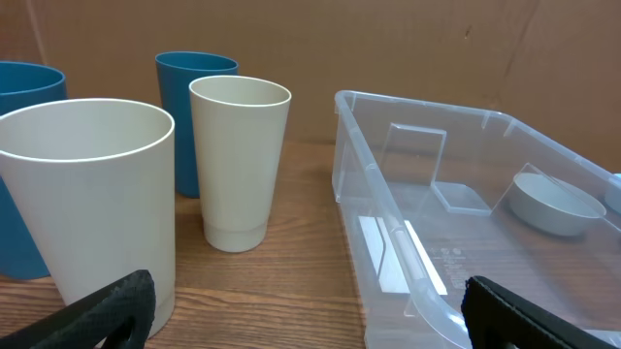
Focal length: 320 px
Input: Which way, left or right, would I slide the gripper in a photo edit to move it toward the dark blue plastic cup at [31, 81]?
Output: left
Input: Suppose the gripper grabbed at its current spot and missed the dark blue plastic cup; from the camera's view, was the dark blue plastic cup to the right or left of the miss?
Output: left
